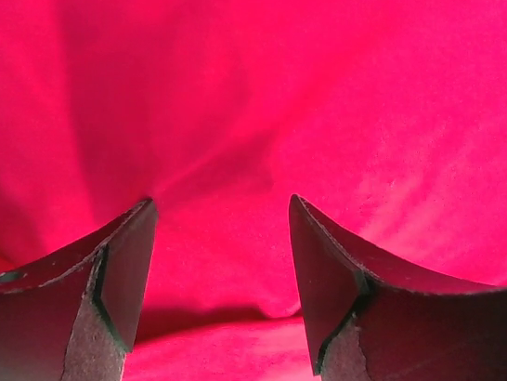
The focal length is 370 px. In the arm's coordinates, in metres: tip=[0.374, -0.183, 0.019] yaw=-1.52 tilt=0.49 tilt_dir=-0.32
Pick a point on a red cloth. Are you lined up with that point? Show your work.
Red cloth: pixel (216, 77)
Going straight down, the gripper lands at: (216, 197)
Error right in the image ≈ 0.001 m
Error up in the image ≈ 0.052 m
Image right, in the arm's axes = (cos(yaw), sin(yaw)) = (cos(-1.52), sin(-1.52)) = (0.051, -0.999)
Image up, in the arm's axes = (-sin(yaw), cos(yaw)) = (0.999, 0.051)
Move = error right × image right + error up × image up = 0.001 × (0.051, -0.999) + 0.052 × (0.999, 0.051) = (0.052, 0.002) m
New position = tip + move = (0.374, -0.183) + (0.052, 0.002) = (0.426, -0.181) m
Distance to move = √(0.052² + 0.002²) = 0.052 m
Lined up (within 0.02 m)? 0.052 ≥ 0.02, so no
